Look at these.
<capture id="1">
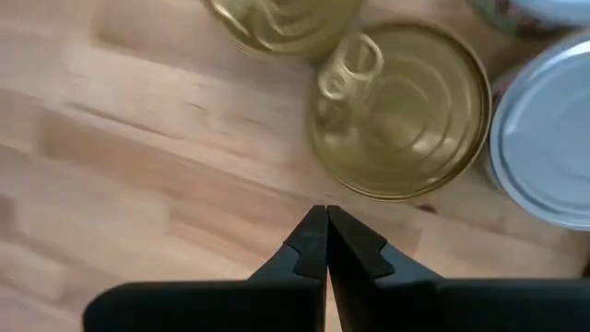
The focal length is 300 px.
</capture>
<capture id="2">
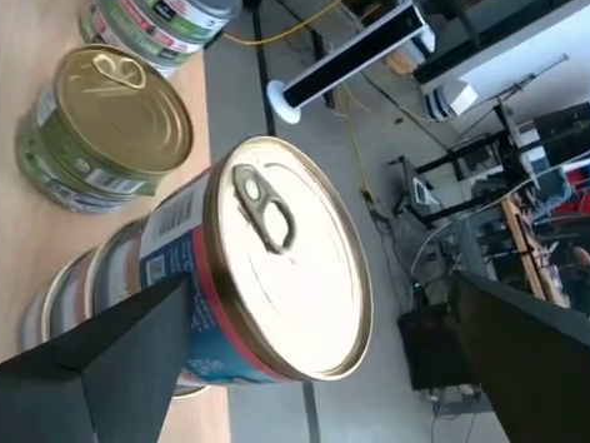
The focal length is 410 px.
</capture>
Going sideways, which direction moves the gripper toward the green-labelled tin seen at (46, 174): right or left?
Left
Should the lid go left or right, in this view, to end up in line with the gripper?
Right
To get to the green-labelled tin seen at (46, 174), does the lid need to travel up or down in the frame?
Down
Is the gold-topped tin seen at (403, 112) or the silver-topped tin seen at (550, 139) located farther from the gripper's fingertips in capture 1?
The silver-topped tin
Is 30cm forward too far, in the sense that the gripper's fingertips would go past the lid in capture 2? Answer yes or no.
Yes
